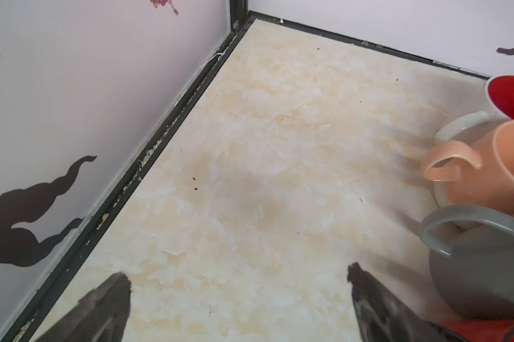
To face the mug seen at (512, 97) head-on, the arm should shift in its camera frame up.
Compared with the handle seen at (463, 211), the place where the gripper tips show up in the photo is lower.
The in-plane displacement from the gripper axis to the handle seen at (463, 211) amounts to 17.9 cm to the right and 3.4 cm down.
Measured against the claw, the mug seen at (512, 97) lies right.
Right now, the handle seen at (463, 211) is 20.1 cm from the gripper tips.
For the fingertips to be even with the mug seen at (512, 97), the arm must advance 21.0 cm.
